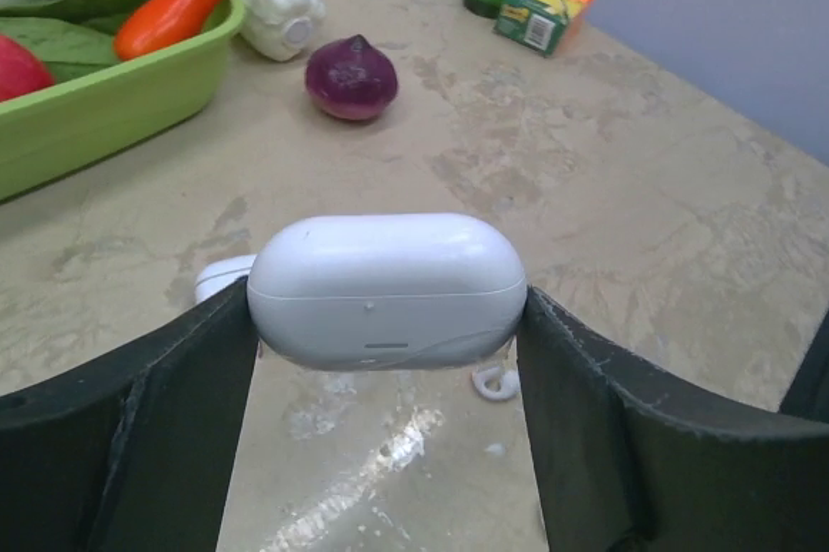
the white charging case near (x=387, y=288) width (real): 1.4 inches
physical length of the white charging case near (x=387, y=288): 2.5 inches
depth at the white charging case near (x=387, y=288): 4.9 inches
